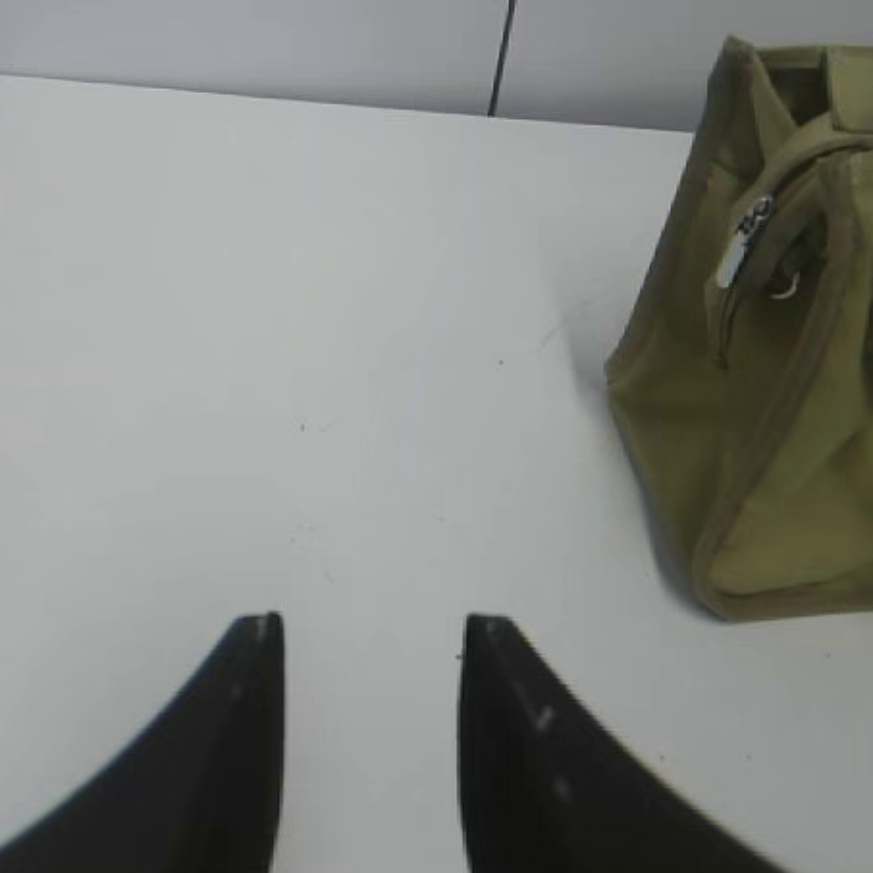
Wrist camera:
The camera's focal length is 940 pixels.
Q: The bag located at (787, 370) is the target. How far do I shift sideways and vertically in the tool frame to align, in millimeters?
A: 167 mm right, then 36 mm down.
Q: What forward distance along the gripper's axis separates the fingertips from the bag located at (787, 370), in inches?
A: 10.4 in.
